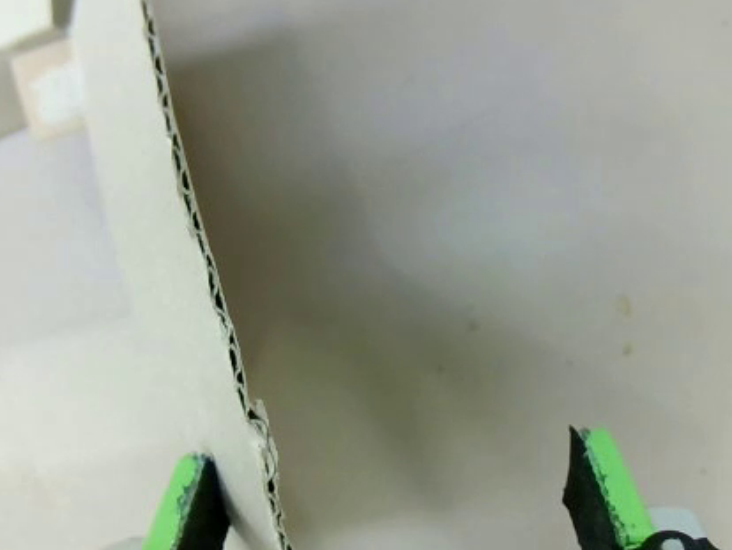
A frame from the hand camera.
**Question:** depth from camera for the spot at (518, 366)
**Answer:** Approximately 313 millimeters

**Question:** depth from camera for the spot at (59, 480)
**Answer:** Approximately 321 millimeters

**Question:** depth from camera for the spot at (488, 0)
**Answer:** Approximately 296 millimeters

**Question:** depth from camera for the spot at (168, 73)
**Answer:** Approximately 303 millimeters

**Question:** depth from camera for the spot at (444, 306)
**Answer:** Approximately 311 millimeters

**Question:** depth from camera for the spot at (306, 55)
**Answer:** Approximately 300 millimeters

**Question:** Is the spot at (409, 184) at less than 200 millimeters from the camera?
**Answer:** Nope

